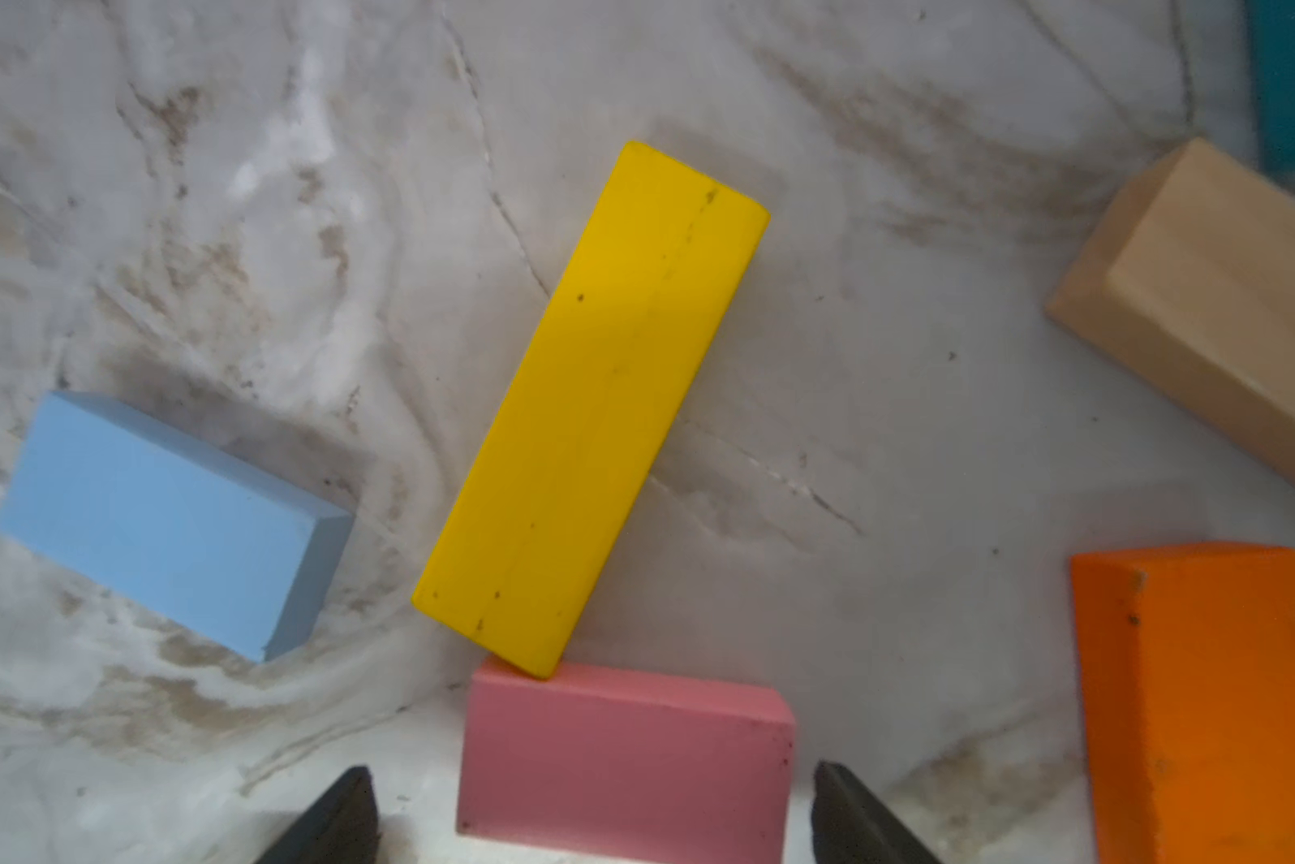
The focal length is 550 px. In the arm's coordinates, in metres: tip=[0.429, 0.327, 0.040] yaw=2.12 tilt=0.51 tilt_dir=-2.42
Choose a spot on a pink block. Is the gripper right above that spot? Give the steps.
Pink block: at (624, 758)
Spot straight below the gripper: (602, 785)
Offset right in the image ≈ 0.004 m
Offset up in the image ≈ 0.005 m
Image right, in the arm's axes = (cos(yaw), sin(yaw)) = (cos(2.12), sin(2.12)) = (-0.522, 0.853)
Image up, in the arm's axes = (-sin(yaw), cos(yaw)) = (-0.853, -0.522)
Move = offset right × image right + offset up × image up = 0.004 × (-0.522, 0.853) + 0.005 × (-0.853, -0.522) = (-0.006, 0.001) m
New position = tip + move = (0.429, 0.327) + (-0.006, 0.001) = (0.423, 0.328) m
Length of the move = √((-0.006)² + 0.001²) = 0.006 m
Lined up (within 0.02 m)? 0.006 < 0.02, so yes
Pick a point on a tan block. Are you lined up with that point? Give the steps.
Tan block: at (1245, 329)
Spot straight below the gripper: (602, 785)
Offset right in the image ≈ 0.110 m
Offset up in the image ≈ 0.076 m
Image right, in the arm's axes = (cos(yaw), sin(yaw)) = (cos(2.12), sin(2.12)) = (-0.522, 0.853)
Image up, in the arm's axes = (-sin(yaw), cos(yaw)) = (-0.853, -0.522)
Move = offset right × image right + offset up × image up = 0.110 × (-0.522, 0.853) + 0.076 × (-0.853, -0.522) = (-0.122, 0.054) m
New position = tip + move = (0.429, 0.327) + (-0.122, 0.054) = (0.307, 0.381) m
Length of the move = √((-0.122)² + 0.054²) = 0.133 m
Lined up (within 0.02 m)? 0.133 ≥ 0.02, so no
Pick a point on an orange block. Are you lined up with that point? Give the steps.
Orange block: at (1211, 758)
Spot straight below the gripper: (602, 785)
Offset right in the image ≈ 0.104 m
Offset up in the image ≈ 0.008 m
Image right, in the arm's axes = (cos(yaw), sin(yaw)) = (cos(2.12), sin(2.12)) = (-0.522, 0.853)
Image up, in the arm's axes = (-sin(yaw), cos(yaw)) = (-0.853, -0.522)
Move = offset right × image right + offset up × image up = 0.104 × (-0.522, 0.853) + 0.008 × (-0.853, -0.522) = (-0.061, 0.085) m
New position = tip + move = (0.429, 0.327) + (-0.061, 0.085) = (0.368, 0.412) m
Length of the move = √((-0.061)² + 0.085²) = 0.105 m
Lined up (within 0.02 m)? 0.105 ≥ 0.02, so no
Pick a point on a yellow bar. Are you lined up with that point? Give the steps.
Yellow bar: at (590, 404)
Spot straight below the gripper: (602, 785)
Offset right in the image ≈ -0.002 m
Offset up in the image ≈ 0.064 m
Image right, in the arm's axes = (cos(yaw), sin(yaw)) = (cos(2.12), sin(2.12)) = (-0.522, 0.853)
Image up, in the arm's axes = (-sin(yaw), cos(yaw)) = (-0.853, -0.522)
Move = offset right × image right + offset up × image up = -0.002 × (-0.522, 0.853) + 0.064 × (-0.853, -0.522) = (-0.054, -0.035) m
New position = tip + move = (0.429, 0.327) + (-0.054, -0.035) = (0.375, 0.292) m
Length of the move = √((-0.054)² + (-0.035)²) = 0.064 m
Lined up (within 0.02 m)? 0.064 ≥ 0.02, so no
